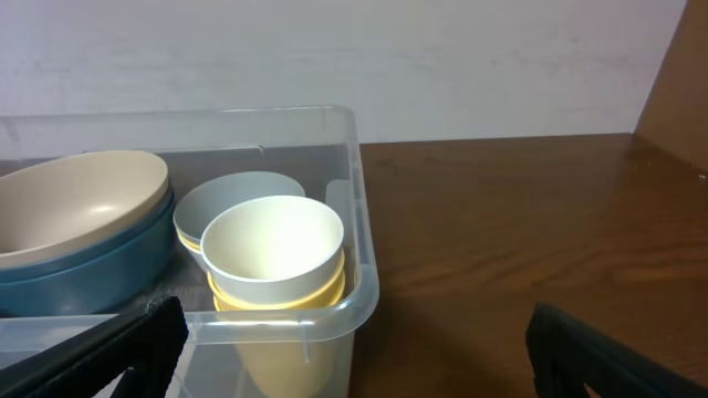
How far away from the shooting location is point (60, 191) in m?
0.352

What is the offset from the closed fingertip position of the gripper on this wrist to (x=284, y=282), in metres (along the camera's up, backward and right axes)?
(-0.005, -0.075, -0.031)

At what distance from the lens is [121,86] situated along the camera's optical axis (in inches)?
21.52

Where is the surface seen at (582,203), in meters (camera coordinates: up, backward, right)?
(-0.008, -0.444, 0.289)

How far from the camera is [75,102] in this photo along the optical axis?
21.86 inches

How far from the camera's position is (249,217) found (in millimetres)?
219

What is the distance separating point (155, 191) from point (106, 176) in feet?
0.348

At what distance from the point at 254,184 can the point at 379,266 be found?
0.157m

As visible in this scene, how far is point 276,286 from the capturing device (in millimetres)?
169

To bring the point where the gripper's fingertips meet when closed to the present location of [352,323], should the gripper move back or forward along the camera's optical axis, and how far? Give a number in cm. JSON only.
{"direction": "forward", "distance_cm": 5.2}

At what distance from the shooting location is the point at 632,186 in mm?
475

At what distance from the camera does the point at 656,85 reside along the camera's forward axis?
0.582m

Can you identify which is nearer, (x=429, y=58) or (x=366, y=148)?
(x=429, y=58)

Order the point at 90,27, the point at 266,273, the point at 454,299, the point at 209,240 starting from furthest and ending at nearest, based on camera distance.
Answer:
the point at 90,27, the point at 454,299, the point at 266,273, the point at 209,240

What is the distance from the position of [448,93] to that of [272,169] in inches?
13.19

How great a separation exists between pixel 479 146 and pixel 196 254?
478mm

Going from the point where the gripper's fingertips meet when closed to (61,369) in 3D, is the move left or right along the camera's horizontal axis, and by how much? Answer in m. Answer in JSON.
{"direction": "left", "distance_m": 0.047}

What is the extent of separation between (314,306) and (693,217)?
47.6 cm

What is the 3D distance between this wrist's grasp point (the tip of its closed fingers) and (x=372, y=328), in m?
0.219

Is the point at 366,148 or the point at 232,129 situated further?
the point at 366,148

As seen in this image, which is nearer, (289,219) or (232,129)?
(289,219)

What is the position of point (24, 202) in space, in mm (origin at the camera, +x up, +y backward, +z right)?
(-5, -335, -307)

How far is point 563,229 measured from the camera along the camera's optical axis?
1.321ft

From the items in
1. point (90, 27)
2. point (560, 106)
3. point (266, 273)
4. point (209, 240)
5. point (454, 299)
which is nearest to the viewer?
point (209, 240)

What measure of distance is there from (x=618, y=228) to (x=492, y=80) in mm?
291

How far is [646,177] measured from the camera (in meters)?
0.494

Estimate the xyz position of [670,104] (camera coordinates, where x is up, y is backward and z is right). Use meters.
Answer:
(0.146, -0.558, 0.503)
